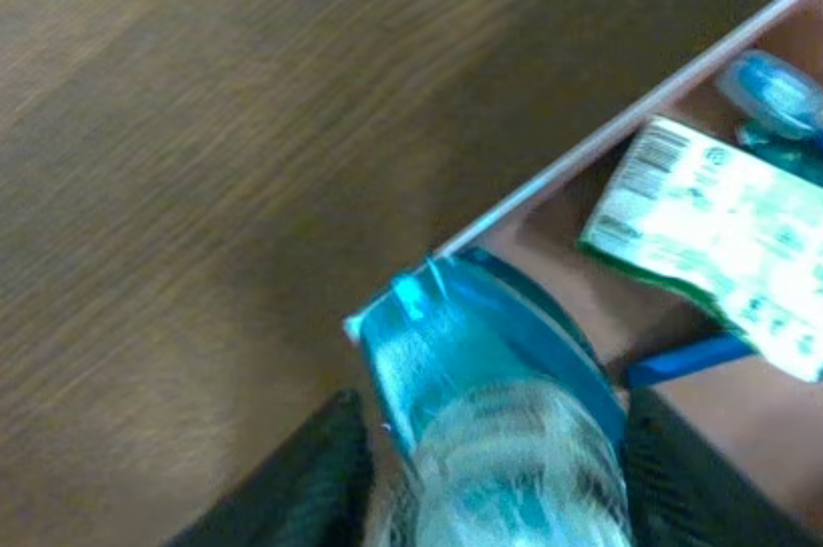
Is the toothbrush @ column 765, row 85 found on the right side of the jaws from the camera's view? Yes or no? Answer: yes
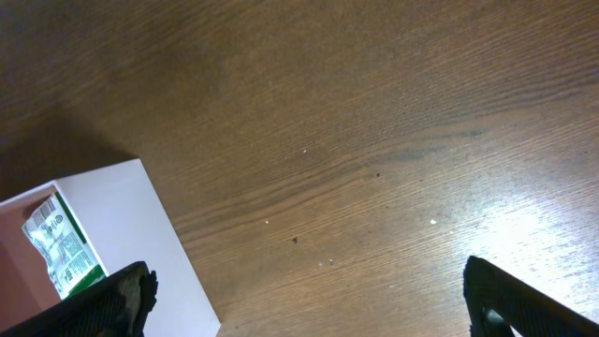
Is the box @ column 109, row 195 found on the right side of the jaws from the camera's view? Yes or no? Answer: no
